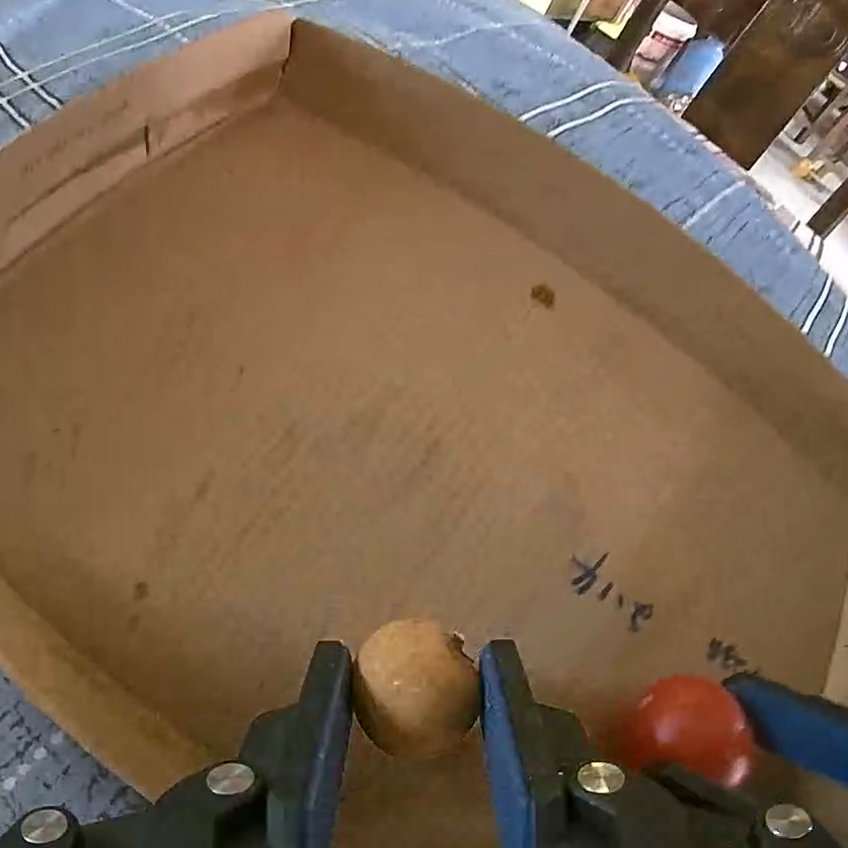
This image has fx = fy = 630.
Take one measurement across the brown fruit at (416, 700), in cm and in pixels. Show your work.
Actual span ~ 2.8 cm
Edges: (416, 618), (416, 760)
Apparent span = 760 - 618 = 142 px
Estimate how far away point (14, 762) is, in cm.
10.8
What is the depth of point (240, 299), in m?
0.167
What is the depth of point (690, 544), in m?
0.176
